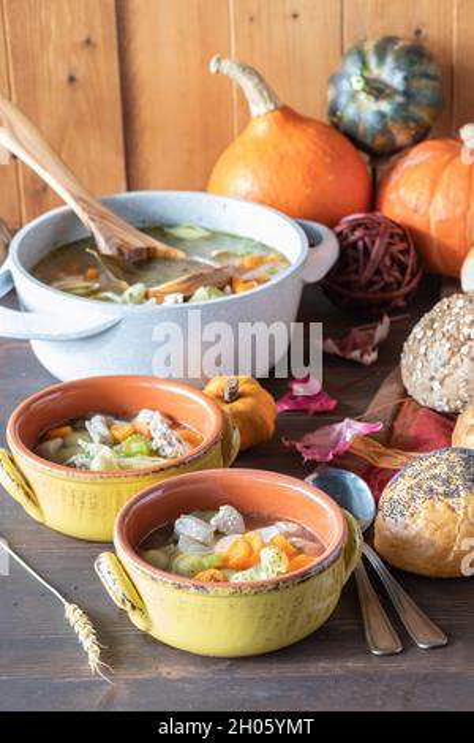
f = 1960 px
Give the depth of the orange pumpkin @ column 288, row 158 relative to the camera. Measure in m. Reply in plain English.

Somewhere near 1.84 metres.

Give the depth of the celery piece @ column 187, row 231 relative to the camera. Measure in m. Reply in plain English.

Somewhere near 1.77 metres.

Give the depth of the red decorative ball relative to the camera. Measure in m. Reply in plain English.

Somewhere near 1.76 metres.

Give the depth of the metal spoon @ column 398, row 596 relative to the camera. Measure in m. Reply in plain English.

Somewhere near 1.35 metres.

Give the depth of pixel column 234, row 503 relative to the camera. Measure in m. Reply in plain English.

Somewhere near 1.37 metres.

